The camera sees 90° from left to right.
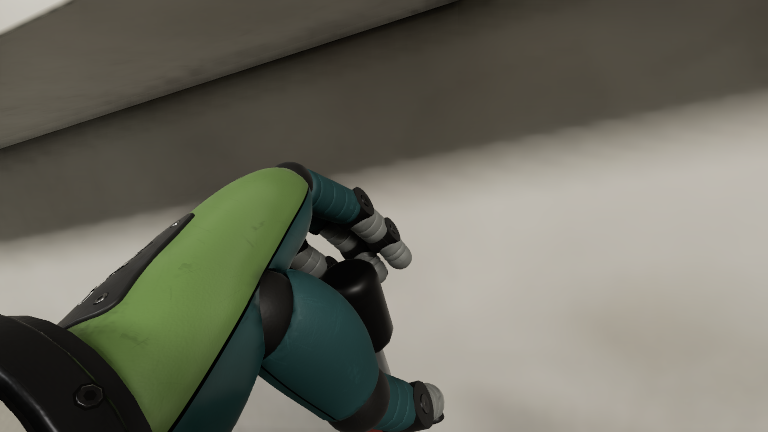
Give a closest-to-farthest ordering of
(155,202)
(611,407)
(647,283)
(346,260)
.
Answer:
(346,260) → (647,283) → (611,407) → (155,202)

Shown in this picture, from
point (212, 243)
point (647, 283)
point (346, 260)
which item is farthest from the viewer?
point (647, 283)

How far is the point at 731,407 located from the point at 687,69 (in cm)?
37.5

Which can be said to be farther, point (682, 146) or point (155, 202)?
point (155, 202)

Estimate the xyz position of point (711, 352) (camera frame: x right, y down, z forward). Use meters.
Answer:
(0.358, 0.149, 0.419)

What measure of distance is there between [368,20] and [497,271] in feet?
1.023

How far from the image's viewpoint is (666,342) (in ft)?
1.407

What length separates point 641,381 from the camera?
0.449 meters

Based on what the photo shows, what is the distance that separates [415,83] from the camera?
1.387 feet

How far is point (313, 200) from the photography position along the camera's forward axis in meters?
0.148

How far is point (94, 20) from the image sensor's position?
9.41 inches

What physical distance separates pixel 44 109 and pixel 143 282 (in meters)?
0.505

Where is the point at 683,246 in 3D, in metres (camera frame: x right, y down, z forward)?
(0.310, 0.032, 0.397)

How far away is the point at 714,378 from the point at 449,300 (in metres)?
0.300

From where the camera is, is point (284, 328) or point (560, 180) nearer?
point (284, 328)

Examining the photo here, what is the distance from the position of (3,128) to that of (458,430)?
718 millimetres

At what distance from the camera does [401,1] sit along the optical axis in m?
0.346

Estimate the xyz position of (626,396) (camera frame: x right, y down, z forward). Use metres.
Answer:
(0.291, 0.217, 0.459)

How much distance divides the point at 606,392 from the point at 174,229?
0.532m

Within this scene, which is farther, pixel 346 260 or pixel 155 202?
pixel 155 202

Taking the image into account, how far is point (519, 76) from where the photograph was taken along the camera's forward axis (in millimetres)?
393

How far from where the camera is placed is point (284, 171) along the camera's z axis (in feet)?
0.432

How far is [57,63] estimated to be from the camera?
29.9 centimetres
